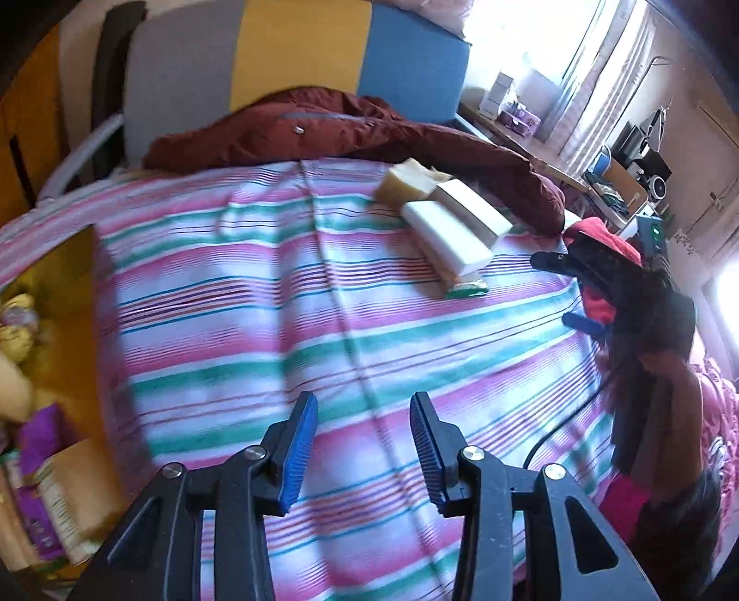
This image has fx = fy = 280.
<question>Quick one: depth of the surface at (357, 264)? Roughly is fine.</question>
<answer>Around 27 centimeters</answer>
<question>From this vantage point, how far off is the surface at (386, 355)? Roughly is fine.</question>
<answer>Around 22 centimeters</answer>
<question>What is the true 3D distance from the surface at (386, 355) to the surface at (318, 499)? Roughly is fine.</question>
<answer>Around 12 centimeters</answer>
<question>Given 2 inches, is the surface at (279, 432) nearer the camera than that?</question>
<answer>No</answer>
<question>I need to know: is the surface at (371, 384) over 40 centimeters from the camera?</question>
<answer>No</answer>
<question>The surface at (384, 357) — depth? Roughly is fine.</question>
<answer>Around 22 centimeters</answer>
